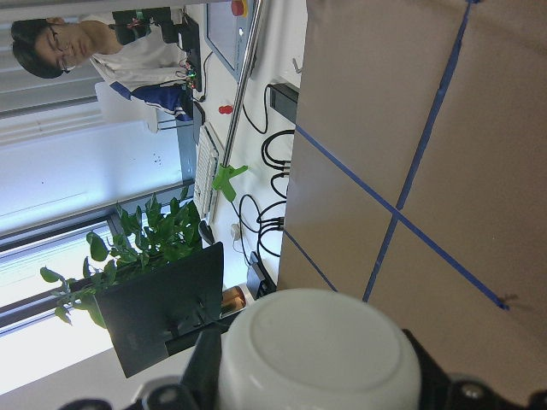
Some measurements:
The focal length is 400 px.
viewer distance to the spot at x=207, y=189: 1316 millimetres
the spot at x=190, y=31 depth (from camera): 1077 millimetres
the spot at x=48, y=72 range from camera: 1297 millimetres
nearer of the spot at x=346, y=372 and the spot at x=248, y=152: The spot at x=346, y=372
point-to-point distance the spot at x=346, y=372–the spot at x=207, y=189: 1236 millimetres
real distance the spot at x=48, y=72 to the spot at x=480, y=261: 1392 millimetres
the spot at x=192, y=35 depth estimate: 1081 millimetres
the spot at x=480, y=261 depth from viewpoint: 422 millimetres
